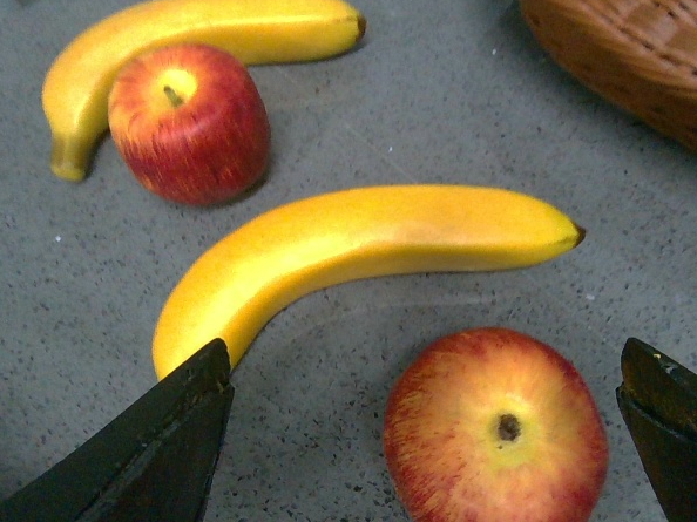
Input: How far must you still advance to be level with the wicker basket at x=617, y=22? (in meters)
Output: around 0.156 meters
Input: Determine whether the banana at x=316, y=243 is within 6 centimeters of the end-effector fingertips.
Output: no
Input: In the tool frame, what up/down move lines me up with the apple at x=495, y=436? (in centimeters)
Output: down 4.0 centimeters
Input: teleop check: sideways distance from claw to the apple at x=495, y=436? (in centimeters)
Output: right 2.5 centimeters
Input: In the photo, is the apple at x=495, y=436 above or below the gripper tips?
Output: below
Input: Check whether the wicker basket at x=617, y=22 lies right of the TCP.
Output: yes
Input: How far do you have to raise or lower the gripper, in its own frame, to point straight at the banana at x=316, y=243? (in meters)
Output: down 0.024 meters
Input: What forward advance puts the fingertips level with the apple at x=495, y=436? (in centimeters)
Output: around 0.7 centimeters
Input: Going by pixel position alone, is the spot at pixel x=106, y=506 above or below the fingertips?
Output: below
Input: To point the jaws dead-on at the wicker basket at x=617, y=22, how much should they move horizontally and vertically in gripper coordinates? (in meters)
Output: right 0.103 meters; up 0.052 meters
